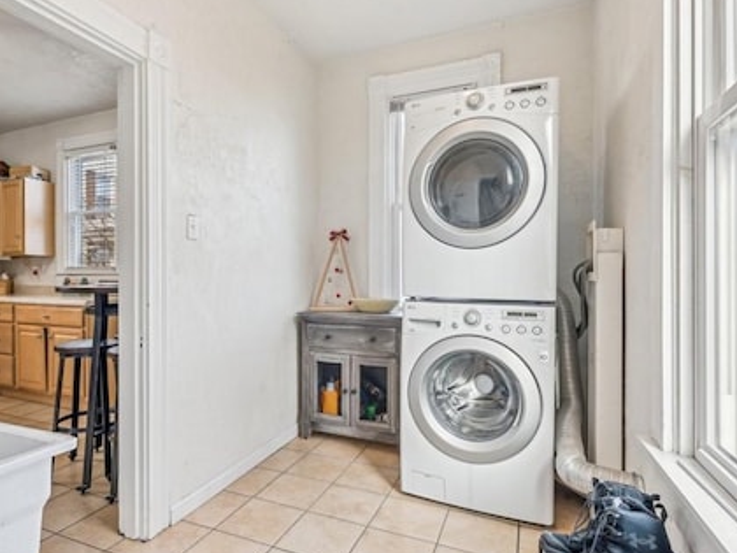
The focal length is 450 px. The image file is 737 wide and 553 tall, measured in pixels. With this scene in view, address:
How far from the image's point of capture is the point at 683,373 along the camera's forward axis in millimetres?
1300

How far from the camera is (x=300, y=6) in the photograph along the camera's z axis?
8.52 ft

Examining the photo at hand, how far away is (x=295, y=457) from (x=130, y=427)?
1143mm

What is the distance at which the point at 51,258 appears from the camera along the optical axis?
4.18 m

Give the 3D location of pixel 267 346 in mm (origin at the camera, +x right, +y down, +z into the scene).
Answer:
(-609, 416, 2636)

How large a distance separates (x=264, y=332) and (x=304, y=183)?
3.64ft

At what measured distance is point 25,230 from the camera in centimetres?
391

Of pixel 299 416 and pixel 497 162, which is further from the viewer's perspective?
pixel 299 416

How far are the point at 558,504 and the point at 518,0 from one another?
2679mm

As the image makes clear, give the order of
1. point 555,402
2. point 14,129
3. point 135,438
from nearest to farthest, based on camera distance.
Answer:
point 135,438
point 555,402
point 14,129

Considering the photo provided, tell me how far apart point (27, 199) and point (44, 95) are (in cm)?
102

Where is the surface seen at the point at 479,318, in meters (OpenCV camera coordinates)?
(0.48, 0.19, 2.08)

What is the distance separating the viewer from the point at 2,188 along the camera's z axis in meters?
3.95

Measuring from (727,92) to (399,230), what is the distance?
6.82 feet

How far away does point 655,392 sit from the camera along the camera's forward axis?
1.37 m

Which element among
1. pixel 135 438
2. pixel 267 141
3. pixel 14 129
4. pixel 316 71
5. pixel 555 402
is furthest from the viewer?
pixel 14 129

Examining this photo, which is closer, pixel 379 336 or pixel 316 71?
pixel 379 336

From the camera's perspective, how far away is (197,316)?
203 centimetres

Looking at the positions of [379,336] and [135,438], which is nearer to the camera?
[135,438]

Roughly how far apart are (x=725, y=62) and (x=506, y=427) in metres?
1.52

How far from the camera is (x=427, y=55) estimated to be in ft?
9.97

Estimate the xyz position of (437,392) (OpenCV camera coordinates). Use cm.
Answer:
(32, 56, 223)

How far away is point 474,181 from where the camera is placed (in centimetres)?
223
